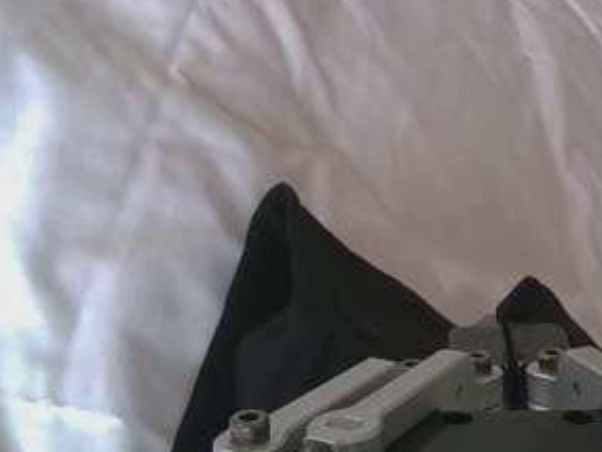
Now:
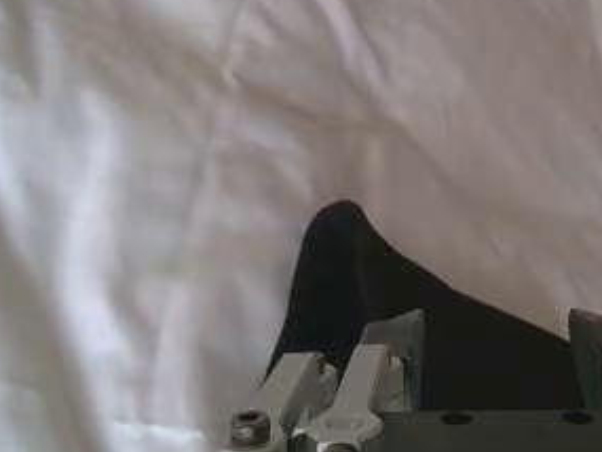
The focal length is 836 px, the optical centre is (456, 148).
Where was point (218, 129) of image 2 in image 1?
[160, 117]
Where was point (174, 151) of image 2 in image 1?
[111, 131]
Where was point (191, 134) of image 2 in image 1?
[131, 118]
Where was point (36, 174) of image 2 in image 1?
out of view
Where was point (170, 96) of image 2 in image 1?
[111, 78]
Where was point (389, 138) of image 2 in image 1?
[335, 162]
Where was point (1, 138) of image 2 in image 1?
out of view
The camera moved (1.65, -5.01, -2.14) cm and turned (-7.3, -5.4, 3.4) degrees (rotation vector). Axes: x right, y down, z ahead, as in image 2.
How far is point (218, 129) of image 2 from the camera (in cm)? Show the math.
Match in image 1: (160, 117)
Lens distortion: small
Corrected for the turn = (160, 117) rotated by (7.3, 5.4, -3.4) degrees = (239, 27)
Shift in y = 27 - 129 = -102 px
Pixels from centre = 27 - 148 = -121 px
Depth = (focal length * move down - pixels from centre * move ahead) / shift = (836 * (-5.01) - (-121) * (-2.14)) / (-102) = (-4188.36 - 258.94) / (-102) = -4447.3 / (-102) = 43.6 cm
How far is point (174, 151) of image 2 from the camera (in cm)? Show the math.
Match in image 1: (111, 131)
Lens distortion: small
Corrected for the turn = (111, 131) rotated by (7.3, 5.4, -3.4) degrees = (194, 44)
Shift in y = 44 - 151 = -107 px
Pixels from centre = 44 - 148 = -104 px
Depth = (focal length * move down - pixels from centre * move ahead) / shift = (836 * (-5.01) - (-104) * (-2.14)) / (-107) = (-4188.36 - 222.56) / (-107) = -4410.92 / (-107) = 41.2 cm
